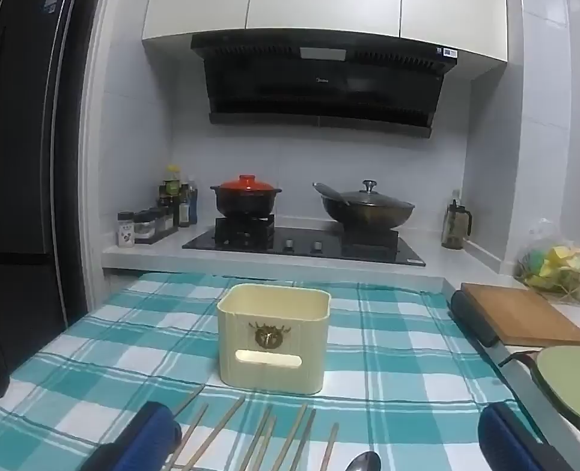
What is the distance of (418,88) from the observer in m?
1.241

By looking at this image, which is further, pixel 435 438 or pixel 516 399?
pixel 516 399

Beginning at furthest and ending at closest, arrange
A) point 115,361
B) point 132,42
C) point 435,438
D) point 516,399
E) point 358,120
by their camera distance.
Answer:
point 358,120
point 132,42
point 115,361
point 516,399
point 435,438

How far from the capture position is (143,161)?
130.5cm

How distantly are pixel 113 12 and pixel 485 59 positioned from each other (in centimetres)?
121.5

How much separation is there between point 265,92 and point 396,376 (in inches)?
44.58

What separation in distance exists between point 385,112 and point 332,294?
0.798 metres

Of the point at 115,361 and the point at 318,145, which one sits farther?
the point at 318,145

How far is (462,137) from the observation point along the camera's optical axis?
142.7 centimetres

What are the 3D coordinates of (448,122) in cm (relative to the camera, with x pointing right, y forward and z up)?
(65.4, 142.5, 50.2)

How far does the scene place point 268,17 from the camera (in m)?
1.072

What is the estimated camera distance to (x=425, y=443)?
400mm

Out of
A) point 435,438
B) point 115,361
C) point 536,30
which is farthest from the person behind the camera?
point 536,30

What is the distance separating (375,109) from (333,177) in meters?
0.338

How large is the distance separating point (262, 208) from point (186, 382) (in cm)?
81.2

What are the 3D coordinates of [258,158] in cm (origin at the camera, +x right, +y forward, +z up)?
(-13.4, 154.3, 32.6)

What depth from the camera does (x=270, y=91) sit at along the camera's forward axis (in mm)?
1333

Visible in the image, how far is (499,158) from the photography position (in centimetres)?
110.0

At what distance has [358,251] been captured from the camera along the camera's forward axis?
1.164 metres

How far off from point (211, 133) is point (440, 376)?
1339 mm

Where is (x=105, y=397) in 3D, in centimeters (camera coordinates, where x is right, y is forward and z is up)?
(-28.3, 46.5, -22.8)

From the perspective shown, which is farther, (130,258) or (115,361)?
(130,258)

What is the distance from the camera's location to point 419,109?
4.262 ft
